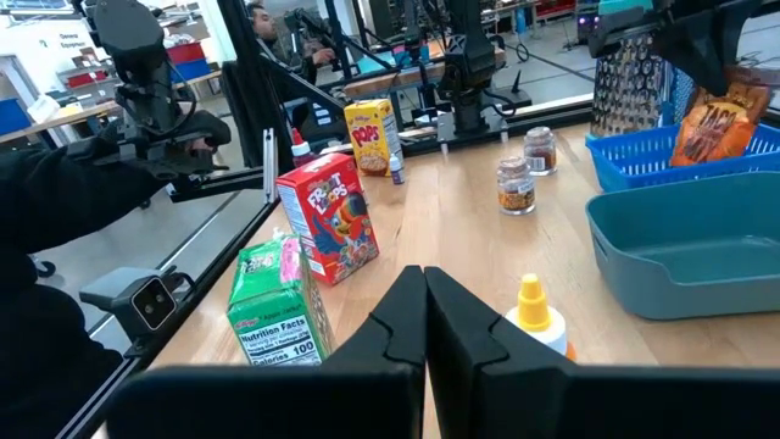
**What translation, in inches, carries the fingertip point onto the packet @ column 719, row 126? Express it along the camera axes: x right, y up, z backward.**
(11.8, 4.1, -10.1)

